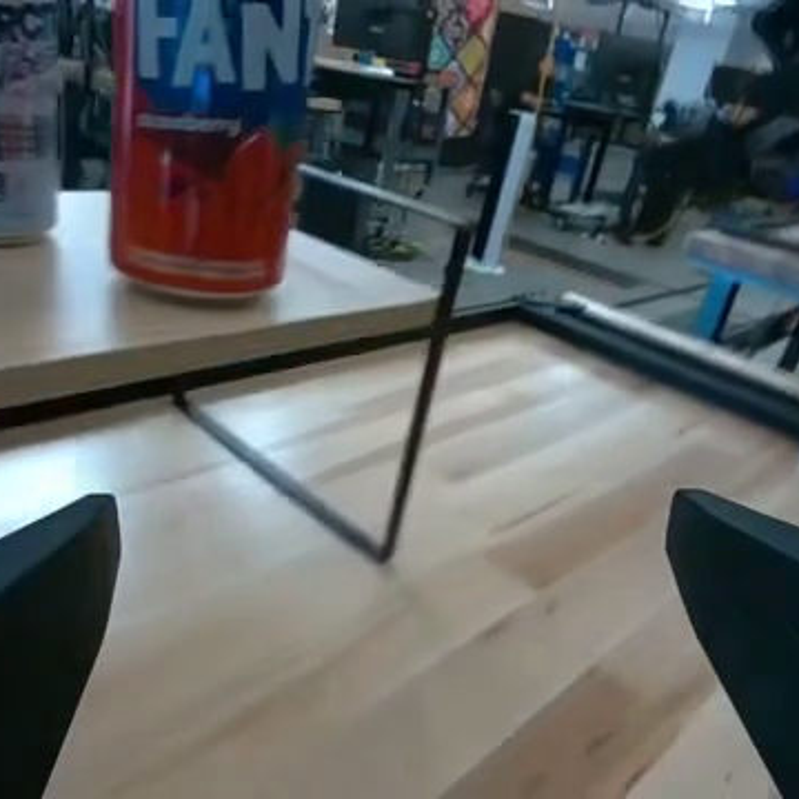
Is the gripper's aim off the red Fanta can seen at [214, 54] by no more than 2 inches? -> no
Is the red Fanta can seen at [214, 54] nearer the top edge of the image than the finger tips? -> Yes.
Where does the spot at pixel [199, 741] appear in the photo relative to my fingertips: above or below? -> In the photo, the spot at pixel [199, 741] is below the fingertips.
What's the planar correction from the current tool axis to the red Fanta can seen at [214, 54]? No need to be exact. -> Move the gripper 0.05 metres left and 0.08 metres up.
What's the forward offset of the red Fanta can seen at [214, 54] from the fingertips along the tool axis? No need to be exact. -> Roughly 0.14 metres ahead of the tips.
